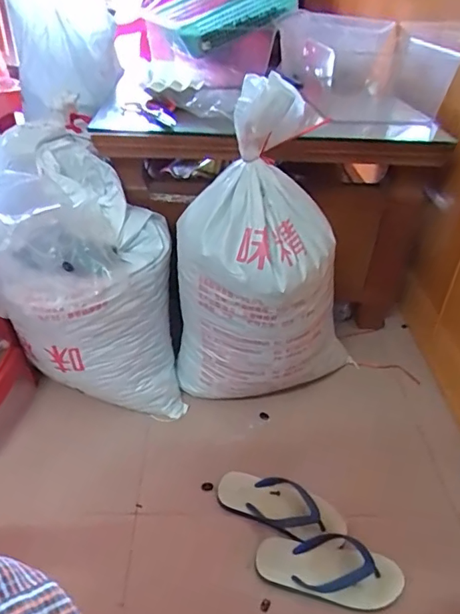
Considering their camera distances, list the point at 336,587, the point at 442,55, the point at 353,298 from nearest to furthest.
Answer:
the point at 336,587, the point at 442,55, the point at 353,298

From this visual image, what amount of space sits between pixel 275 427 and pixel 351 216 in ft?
1.62

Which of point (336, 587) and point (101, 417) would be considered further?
point (101, 417)

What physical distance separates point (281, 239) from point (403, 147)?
354mm

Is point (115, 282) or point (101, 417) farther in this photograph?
point (101, 417)

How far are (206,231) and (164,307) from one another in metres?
0.21

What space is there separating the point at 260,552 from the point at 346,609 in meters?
0.15

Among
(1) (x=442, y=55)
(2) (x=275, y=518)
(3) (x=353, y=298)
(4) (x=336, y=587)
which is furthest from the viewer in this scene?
(3) (x=353, y=298)

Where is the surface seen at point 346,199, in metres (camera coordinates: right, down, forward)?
(0.252, -0.233, 1.056)

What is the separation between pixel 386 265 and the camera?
1.17m

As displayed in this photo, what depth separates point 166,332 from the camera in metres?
1.03

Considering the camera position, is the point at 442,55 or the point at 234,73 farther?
the point at 234,73

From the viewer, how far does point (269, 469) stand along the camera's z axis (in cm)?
101.9

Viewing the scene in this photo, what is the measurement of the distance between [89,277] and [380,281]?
0.71 m

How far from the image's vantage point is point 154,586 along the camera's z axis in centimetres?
79.3

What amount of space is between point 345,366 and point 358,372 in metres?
0.03

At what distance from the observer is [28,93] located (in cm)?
118.3

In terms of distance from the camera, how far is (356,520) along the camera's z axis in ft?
2.85

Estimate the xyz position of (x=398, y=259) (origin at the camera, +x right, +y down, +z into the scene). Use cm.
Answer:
(39.7, -11.3, 115.0)

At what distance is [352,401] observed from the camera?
3.616 ft

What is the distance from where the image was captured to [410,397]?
1095 mm

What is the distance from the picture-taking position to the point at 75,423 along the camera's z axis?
109.2 centimetres

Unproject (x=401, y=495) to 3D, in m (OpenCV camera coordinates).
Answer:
(0.333, 0.366, 0.947)
